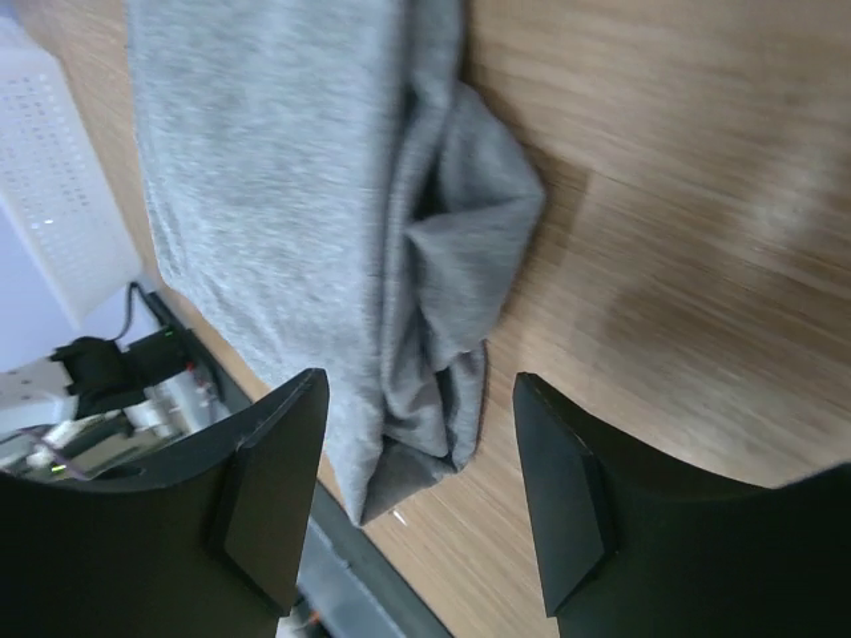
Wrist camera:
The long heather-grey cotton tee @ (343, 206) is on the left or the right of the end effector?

Left.

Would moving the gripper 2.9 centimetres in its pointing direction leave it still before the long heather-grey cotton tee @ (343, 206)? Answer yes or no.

Yes.

